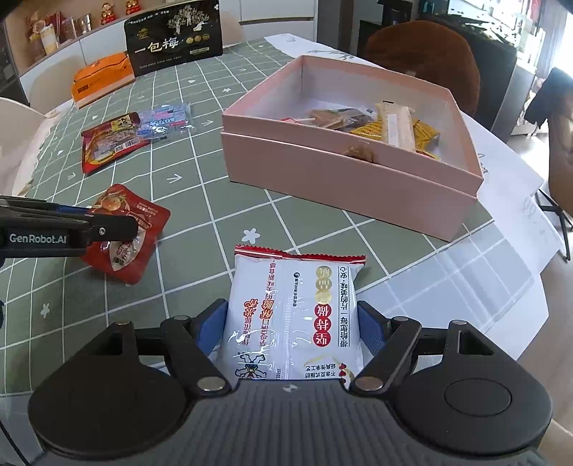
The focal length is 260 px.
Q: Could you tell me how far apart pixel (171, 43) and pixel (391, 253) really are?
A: 26.0 inches
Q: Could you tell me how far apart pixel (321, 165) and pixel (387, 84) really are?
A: 7.7 inches
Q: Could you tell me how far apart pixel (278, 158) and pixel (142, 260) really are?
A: 5.0 inches
